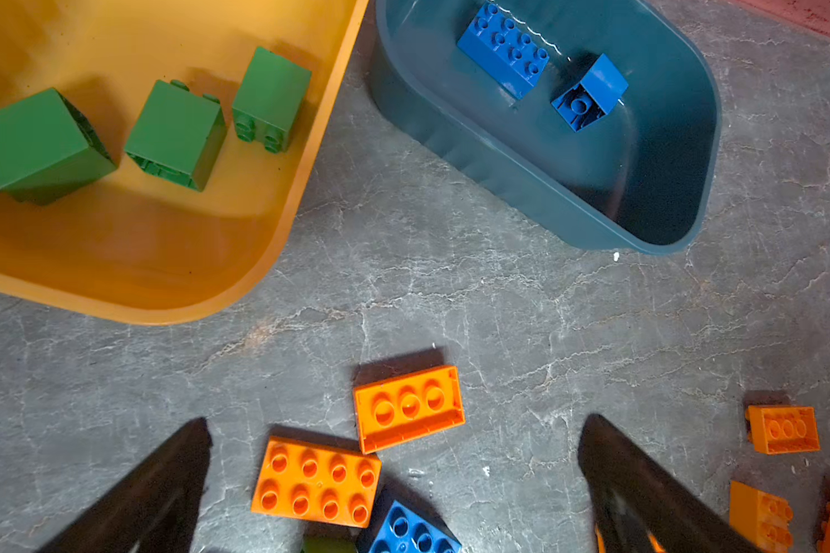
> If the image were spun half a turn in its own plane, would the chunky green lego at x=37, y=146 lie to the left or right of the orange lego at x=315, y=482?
right
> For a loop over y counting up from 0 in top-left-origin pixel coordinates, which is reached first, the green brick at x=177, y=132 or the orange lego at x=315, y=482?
the green brick
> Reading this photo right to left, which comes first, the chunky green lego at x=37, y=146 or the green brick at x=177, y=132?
the green brick
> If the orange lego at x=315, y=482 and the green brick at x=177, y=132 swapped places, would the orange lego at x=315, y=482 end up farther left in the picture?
yes
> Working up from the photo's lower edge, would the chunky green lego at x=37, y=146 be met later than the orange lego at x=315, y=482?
yes
